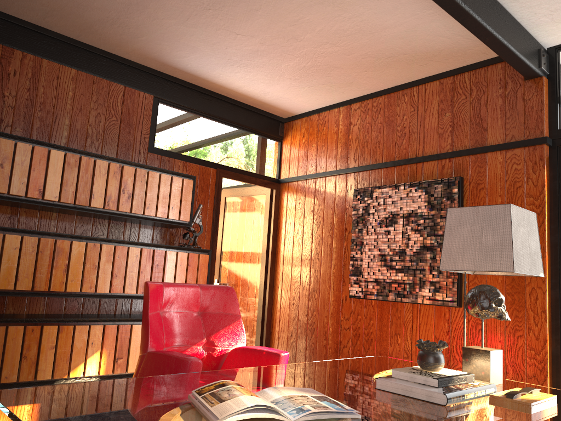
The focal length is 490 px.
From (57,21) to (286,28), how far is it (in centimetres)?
150

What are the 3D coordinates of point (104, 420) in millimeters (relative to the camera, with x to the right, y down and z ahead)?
(-431, 513, 1190)

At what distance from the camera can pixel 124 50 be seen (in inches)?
139

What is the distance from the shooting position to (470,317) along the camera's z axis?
123 inches

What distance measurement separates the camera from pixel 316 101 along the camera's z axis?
14.0ft

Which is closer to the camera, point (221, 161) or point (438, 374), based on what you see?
point (438, 374)

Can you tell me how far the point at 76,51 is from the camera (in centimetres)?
342

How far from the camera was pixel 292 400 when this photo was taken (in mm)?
1419

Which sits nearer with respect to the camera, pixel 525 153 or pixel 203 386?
pixel 203 386

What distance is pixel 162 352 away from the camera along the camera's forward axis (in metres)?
2.16

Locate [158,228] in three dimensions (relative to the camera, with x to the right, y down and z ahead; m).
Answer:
(-0.95, 0.14, 3.78)

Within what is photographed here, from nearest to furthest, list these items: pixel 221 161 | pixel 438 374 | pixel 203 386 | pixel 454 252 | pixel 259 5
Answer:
pixel 203 386 < pixel 438 374 < pixel 454 252 < pixel 259 5 < pixel 221 161

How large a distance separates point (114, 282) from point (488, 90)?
2.80m

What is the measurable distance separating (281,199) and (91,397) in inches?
132

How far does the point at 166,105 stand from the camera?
3914 millimetres

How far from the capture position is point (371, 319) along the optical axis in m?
3.69

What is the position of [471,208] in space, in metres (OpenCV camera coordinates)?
(0.81, -0.01, 2.06)

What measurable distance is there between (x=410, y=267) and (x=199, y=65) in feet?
7.10

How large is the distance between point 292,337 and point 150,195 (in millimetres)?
1808

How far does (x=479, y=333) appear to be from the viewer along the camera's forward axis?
308 cm

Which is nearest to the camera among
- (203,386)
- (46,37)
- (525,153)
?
(203,386)

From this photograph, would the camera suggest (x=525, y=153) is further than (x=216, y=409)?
Yes

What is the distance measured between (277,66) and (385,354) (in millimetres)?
2271
